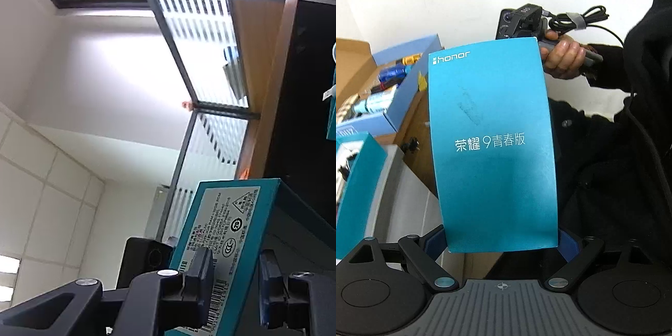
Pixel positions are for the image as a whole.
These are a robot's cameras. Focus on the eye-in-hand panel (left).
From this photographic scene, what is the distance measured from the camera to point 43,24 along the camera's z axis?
8.558 feet

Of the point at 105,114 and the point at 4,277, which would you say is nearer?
the point at 105,114

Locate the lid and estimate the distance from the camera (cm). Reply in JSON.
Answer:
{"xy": [224, 228], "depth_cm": 14.0}

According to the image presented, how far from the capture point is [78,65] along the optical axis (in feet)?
8.302

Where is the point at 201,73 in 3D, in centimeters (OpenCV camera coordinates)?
(10.5, -30.6, 118.9)

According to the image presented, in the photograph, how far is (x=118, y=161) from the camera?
283.3cm

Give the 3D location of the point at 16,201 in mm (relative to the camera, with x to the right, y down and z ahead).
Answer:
(-1166, 247, 2676)

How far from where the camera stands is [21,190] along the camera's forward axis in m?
2.709

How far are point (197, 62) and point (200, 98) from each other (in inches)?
9.31

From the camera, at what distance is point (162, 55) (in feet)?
7.805

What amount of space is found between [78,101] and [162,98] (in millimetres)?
598

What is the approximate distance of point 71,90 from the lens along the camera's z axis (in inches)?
98.10

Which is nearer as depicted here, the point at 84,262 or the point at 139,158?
the point at 139,158

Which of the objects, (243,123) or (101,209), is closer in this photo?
(243,123)

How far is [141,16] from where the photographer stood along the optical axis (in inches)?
95.84

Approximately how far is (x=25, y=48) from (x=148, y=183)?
5.069 feet

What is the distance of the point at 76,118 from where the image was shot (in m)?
2.434

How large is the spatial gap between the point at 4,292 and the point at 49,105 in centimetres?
146.9
